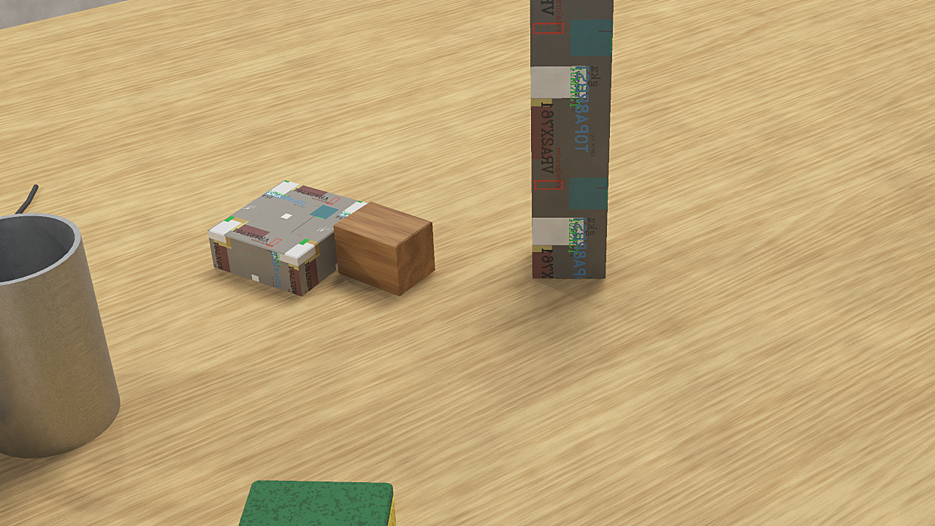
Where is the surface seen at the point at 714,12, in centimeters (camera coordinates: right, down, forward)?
(24.3, -24.6, 117.4)

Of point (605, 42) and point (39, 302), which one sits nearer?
point (39, 302)

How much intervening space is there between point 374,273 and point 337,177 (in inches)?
6.35

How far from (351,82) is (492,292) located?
368 millimetres

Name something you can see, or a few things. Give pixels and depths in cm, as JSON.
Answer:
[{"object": "block", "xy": [385, 248], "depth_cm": 74.5}]

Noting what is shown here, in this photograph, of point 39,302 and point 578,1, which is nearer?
point 39,302

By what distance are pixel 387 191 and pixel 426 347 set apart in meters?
0.201

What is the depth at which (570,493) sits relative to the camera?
60.0cm

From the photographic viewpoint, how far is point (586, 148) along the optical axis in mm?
720

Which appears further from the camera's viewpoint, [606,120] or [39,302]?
[606,120]

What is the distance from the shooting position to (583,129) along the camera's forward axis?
714 mm

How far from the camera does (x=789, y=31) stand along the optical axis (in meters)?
1.125

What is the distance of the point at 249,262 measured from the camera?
77.5 centimetres

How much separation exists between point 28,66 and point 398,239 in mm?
551

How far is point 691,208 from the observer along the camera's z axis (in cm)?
84.3

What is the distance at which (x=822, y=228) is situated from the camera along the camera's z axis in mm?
813

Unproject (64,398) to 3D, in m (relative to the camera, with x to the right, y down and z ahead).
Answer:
(-0.211, 0.071, 0.626)

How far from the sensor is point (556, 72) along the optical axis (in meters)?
0.696
